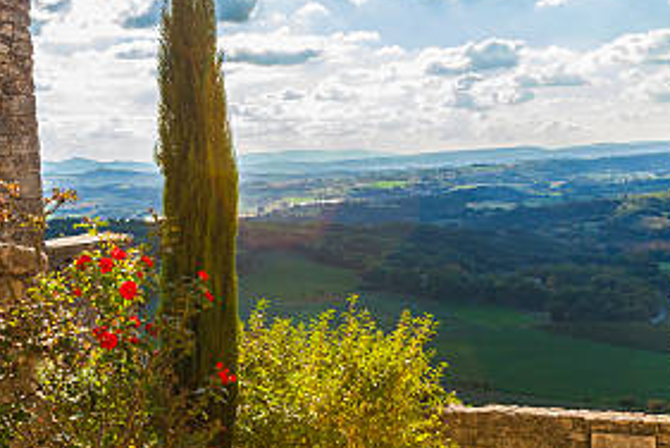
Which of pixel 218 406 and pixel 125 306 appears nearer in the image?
pixel 125 306

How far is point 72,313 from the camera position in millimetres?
4382

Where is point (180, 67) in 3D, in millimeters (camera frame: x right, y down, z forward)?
(-1257, -1254, 6203)

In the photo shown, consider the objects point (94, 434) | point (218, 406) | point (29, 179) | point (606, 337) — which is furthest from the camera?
point (606, 337)

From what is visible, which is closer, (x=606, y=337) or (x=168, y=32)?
(x=168, y=32)

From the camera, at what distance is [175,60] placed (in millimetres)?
6239

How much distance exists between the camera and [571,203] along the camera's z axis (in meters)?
76.0

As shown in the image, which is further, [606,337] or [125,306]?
[606,337]

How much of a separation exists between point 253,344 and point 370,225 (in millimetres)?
50927

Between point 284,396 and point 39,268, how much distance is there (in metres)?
2.30

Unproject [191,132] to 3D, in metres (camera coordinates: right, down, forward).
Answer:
(-1.15, -0.73, 6.13)

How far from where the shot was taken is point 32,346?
4112 millimetres

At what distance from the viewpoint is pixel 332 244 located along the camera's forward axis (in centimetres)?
4860

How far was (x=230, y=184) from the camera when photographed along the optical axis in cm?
619

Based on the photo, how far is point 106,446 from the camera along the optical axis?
416 centimetres

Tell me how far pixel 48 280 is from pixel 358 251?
44.3 m

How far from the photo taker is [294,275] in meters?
43.0

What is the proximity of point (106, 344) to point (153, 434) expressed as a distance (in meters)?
0.81

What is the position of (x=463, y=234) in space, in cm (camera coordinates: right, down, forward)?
(939, 81, 5827)

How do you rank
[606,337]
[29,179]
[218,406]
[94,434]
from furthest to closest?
1. [606,337]
2. [29,179]
3. [218,406]
4. [94,434]

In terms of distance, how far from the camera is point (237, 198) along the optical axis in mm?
6238

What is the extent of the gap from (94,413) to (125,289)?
721 mm

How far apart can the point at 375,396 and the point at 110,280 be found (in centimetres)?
282
